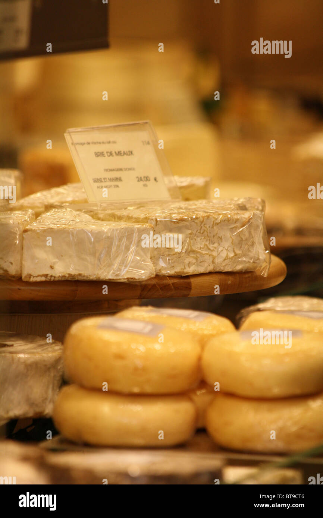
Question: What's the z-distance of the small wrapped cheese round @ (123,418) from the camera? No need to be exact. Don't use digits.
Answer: Sixty-four centimetres

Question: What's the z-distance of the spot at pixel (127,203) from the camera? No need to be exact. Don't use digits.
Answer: Eighty-six centimetres

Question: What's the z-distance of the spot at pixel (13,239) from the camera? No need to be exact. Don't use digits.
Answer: Seventy-four centimetres

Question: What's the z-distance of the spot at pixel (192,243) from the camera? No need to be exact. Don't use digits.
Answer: Seventy-eight centimetres

